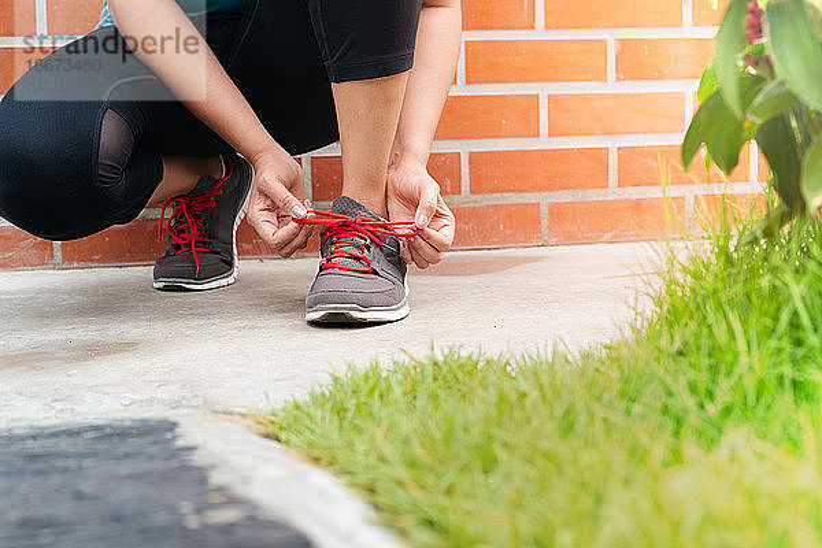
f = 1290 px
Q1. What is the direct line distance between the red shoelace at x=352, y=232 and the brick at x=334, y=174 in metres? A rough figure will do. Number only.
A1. 0.4

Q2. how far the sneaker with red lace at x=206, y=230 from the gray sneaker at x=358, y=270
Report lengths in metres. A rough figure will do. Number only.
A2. 0.3

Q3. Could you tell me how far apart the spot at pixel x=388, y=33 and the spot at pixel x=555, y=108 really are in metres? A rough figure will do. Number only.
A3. 0.5

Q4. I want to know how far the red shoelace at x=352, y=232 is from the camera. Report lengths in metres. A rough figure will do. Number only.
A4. 1.3

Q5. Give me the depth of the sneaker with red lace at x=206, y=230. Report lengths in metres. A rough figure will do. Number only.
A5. 1.4

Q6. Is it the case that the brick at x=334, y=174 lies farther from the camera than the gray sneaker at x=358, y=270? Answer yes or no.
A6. Yes.

